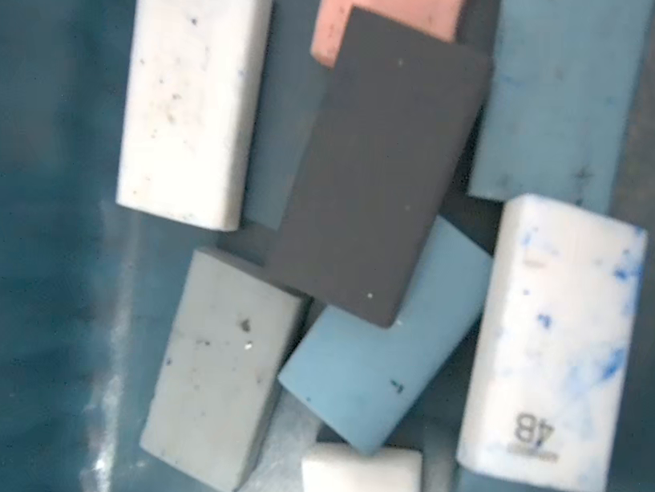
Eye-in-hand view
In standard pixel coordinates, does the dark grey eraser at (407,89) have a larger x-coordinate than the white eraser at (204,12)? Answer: Yes.
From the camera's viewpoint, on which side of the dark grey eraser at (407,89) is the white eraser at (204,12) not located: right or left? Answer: Right.
